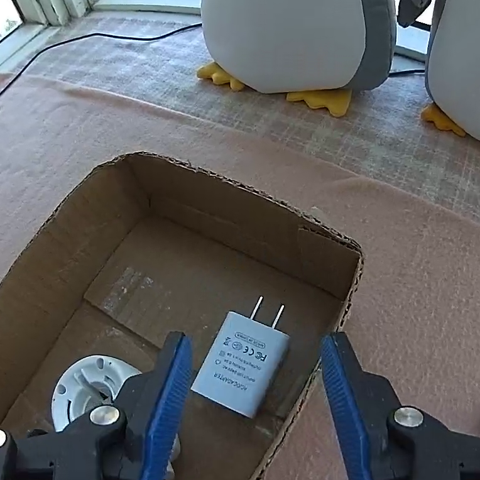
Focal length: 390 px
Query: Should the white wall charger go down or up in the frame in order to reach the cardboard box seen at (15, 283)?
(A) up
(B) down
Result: (A) up
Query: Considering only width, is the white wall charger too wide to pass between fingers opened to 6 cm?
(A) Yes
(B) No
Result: (B) No
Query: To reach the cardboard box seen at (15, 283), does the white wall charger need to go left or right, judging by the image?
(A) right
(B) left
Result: (B) left
